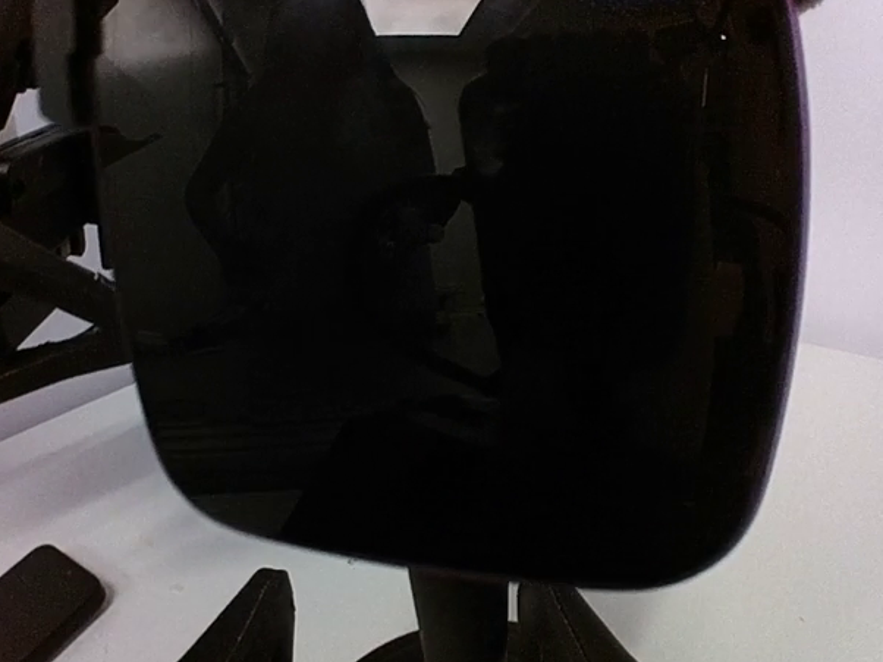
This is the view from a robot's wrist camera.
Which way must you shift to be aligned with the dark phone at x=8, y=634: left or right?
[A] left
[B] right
A

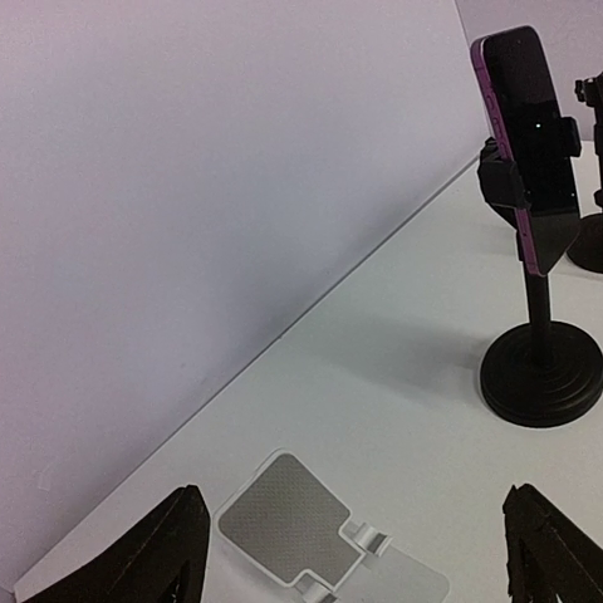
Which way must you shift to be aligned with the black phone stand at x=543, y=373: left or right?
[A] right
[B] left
A

